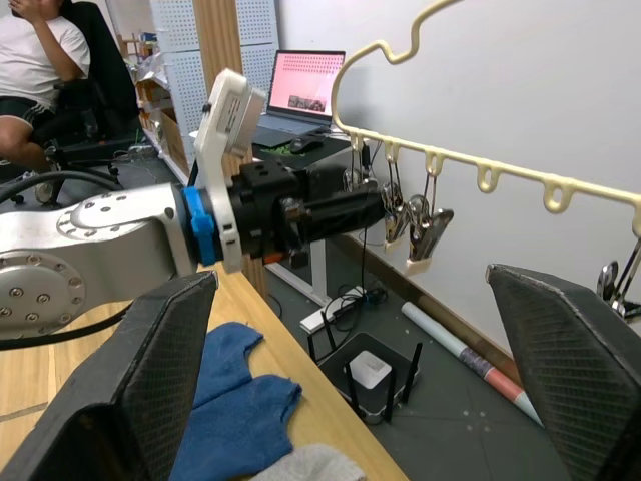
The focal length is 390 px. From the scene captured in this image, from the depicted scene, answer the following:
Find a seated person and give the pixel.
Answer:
(40, 60)

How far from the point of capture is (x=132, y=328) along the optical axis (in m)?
0.07

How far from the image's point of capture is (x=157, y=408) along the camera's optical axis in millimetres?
68

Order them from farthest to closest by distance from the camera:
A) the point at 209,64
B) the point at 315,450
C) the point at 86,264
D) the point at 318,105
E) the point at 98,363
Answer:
1. the point at 318,105
2. the point at 209,64
3. the point at 315,450
4. the point at 86,264
5. the point at 98,363

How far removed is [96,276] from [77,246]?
0.066 ft

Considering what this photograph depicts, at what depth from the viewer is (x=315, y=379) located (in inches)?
15.71

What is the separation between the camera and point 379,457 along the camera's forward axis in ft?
1.09

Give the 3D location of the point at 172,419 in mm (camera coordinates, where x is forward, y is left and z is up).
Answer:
(74, 28, -34)

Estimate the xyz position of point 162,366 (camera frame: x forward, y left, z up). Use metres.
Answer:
(0.071, 0.029, -0.023)

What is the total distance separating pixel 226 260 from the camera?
0.762 ft

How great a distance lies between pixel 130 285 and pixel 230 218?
66 mm

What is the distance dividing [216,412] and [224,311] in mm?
146

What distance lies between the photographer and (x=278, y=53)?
4.761 feet

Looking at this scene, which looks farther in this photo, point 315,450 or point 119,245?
point 315,450

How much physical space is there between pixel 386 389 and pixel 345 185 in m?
0.95

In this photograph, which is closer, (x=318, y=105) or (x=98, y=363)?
(x=98, y=363)

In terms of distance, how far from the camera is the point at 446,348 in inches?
50.23

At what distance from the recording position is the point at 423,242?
23.1 centimetres
